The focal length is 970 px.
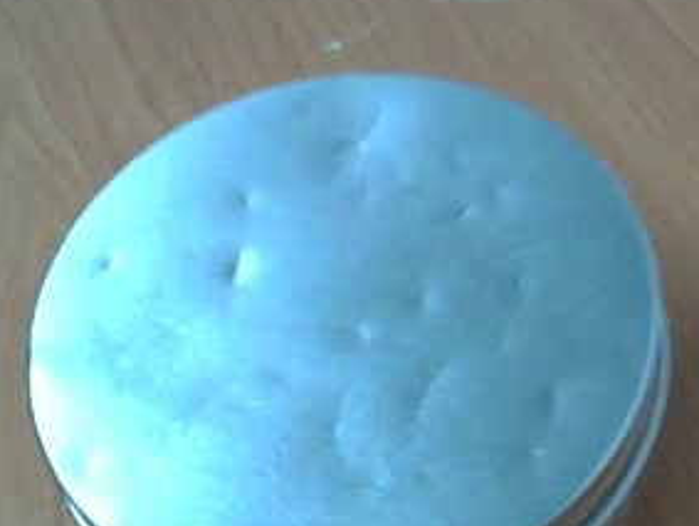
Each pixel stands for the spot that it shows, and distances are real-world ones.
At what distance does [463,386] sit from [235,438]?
0.03 meters

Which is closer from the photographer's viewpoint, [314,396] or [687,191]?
[314,396]

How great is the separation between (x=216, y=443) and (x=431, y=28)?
17.6 centimetres

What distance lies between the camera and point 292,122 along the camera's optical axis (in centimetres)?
14.5

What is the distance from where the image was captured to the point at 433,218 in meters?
0.13

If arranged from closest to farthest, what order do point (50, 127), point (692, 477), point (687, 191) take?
point (692, 477)
point (687, 191)
point (50, 127)

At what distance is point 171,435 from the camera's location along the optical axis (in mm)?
116

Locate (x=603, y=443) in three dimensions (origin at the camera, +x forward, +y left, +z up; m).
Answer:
(0.106, -0.029, -0.020)

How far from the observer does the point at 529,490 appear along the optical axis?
0.10 metres

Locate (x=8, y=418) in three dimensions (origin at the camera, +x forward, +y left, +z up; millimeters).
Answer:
(208, 73, -34)

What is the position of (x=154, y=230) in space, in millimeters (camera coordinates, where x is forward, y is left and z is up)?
(136, 27, 4)

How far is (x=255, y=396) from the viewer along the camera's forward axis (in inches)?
4.64

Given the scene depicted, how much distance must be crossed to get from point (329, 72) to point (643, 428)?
16.9 cm

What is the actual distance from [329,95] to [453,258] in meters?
0.04

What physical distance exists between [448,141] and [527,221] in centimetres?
1.8

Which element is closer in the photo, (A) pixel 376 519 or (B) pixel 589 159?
(A) pixel 376 519

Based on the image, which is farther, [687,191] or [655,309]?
[687,191]

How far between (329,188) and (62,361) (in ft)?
0.14

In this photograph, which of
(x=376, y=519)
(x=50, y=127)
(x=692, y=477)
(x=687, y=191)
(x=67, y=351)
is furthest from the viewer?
(x=50, y=127)

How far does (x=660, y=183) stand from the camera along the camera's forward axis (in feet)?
0.70

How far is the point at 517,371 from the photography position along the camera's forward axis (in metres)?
0.11

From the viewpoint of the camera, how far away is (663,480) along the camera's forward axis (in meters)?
0.17

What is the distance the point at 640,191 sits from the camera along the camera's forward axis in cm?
21.5
